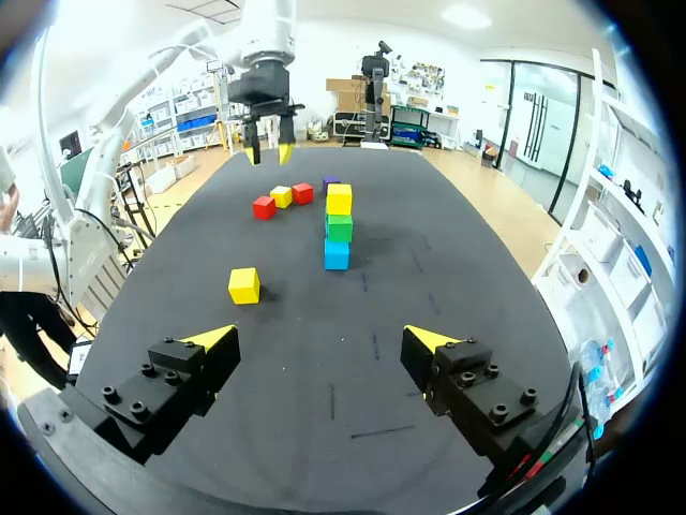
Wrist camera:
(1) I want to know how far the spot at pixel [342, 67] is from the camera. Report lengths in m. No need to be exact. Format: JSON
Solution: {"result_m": 3.06}
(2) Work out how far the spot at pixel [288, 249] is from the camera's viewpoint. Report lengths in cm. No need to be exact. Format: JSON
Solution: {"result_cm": 33}
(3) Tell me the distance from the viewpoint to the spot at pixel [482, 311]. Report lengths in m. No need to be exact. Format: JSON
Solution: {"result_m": 0.24}
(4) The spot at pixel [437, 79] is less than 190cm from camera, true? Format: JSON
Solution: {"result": false}
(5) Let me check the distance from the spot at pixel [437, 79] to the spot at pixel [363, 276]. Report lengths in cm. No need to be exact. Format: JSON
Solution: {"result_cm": 495}
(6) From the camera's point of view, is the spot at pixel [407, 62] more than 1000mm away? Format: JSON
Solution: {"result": true}
